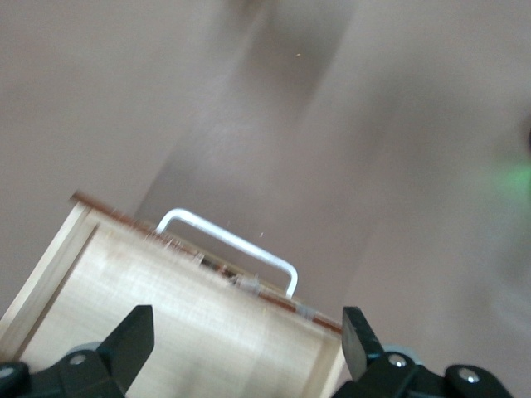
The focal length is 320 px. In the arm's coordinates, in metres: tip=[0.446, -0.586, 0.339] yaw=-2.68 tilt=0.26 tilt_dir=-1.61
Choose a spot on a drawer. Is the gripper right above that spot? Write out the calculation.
Drawer: pixel (166, 324)
Going straight down, the gripper lands at: (238, 287)
Error right in the image ≈ -0.078 m
Error up in the image ≈ -0.045 m
Image right, in the arm's axes = (cos(yaw), sin(yaw)) = (cos(-2.68), sin(-2.68)) = (-0.895, -0.445)
Image up, in the arm's axes = (-sin(yaw), cos(yaw)) = (0.445, -0.895)
Move = error right * image right + error up * image up = -0.078 * (-0.895, -0.445) + (-0.045) * (0.445, -0.895) = (0.050, 0.075) m
New position = tip + move = (0.446, -0.586) + (0.050, 0.075) = (0.496, -0.511) m
Length of the move = sqrt(0.050^2 + 0.075^2) = 0.090 m
Lined up (within 0.02 m)? 0.090 >= 0.02, so no
